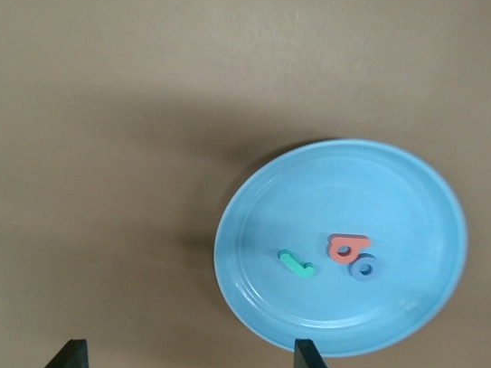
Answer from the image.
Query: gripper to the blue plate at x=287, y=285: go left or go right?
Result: Right
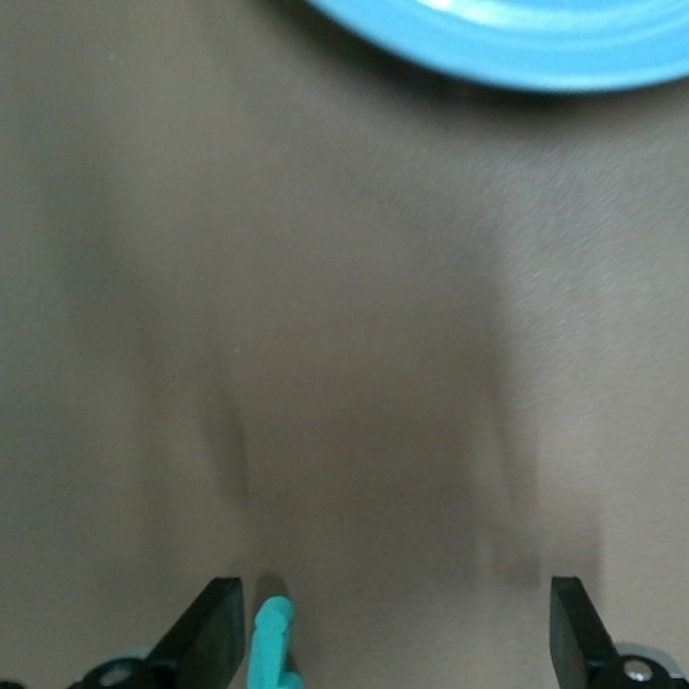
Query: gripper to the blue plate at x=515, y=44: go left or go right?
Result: Right
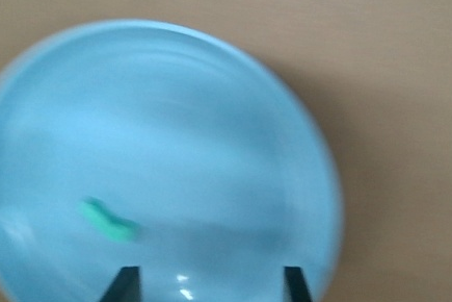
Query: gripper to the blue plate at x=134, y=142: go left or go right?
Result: Left
